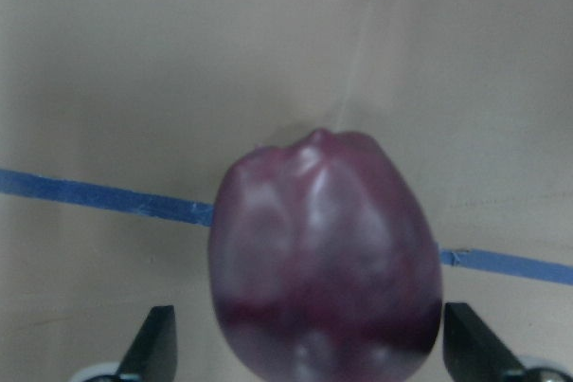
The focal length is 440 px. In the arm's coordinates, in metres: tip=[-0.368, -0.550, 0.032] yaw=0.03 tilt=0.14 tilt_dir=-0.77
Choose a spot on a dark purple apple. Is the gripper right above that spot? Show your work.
Dark purple apple: at (325, 263)
Spot straight below the gripper: (306, 313)
Error right in the picture ≈ 0.005 m
Error up in the picture ≈ 0.025 m
Picture right, in the arm's axes = (cos(yaw), sin(yaw)) = (cos(0.03), sin(0.03)) = (1.000, 0.030)
Picture up, in the arm's axes = (-sin(yaw), cos(yaw)) = (-0.030, 1.000)
Move = error right × picture right + error up × picture up = 0.005 × (1.000, 0.030) + 0.025 × (-0.030, 1.000) = (0.004, 0.025) m
New position = tip + move = (-0.368, -0.550) + (0.004, 0.025) = (-0.364, -0.525) m
Length of the move = √(0.004² + 0.025²) = 0.025 m
Lined up (within 0.02 m)? 0.025 ≥ 0.02, so no
